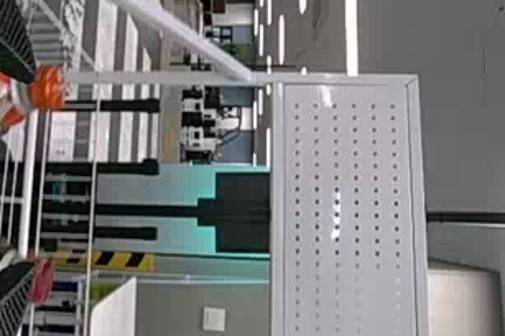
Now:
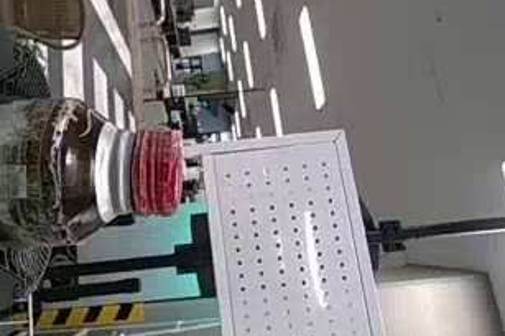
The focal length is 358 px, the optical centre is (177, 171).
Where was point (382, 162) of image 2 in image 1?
hidden
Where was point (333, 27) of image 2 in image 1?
[380, 7]
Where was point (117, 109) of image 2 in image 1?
[145, 67]
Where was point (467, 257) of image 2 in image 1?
[480, 255]
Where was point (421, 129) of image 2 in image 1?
[457, 122]
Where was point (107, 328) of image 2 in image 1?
[118, 272]
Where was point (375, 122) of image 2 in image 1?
hidden
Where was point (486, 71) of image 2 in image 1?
out of view
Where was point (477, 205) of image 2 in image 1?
[502, 204]
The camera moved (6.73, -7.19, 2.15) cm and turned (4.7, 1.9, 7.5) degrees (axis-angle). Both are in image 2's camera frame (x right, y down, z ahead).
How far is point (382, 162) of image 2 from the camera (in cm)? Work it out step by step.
Same point in image 1: hidden, so can't triangulate
Depth: about 288.8 cm
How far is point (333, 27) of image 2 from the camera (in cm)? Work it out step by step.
Same point in image 1: (380, 7)
Lens distortion: small
Corrected for the turn = (380, 7) rotated by (-4.7, -1.9, -7.5) degrees = (338, 21)
Parallax in y = 21 - 27 = -6 px, too small to triangulate
Depth: about 365.6 cm
